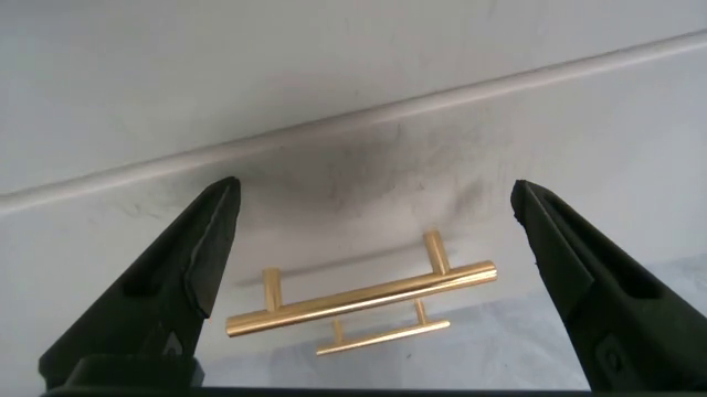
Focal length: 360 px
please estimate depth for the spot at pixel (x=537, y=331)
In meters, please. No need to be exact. Approx. 0.55 meters
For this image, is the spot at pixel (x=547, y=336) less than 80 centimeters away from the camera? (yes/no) Yes
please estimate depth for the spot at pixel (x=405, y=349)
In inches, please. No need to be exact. Approx. 23 inches
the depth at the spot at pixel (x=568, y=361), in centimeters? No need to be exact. Approx. 52 centimeters
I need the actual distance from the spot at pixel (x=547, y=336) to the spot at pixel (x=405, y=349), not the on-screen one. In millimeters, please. Approx. 215 millimeters
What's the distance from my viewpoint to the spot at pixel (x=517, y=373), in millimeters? Approx. 530 millimeters
